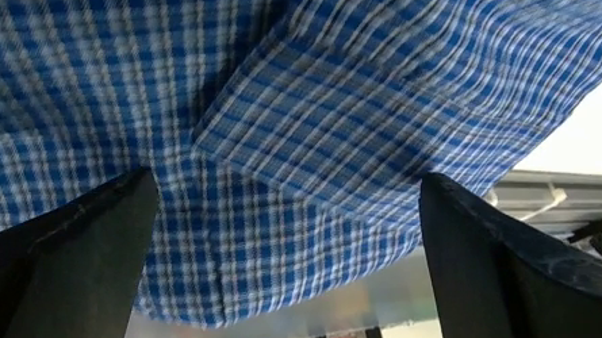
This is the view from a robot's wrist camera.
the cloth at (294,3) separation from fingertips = 0.06 metres
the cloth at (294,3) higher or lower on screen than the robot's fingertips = higher
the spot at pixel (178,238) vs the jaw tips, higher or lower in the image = lower
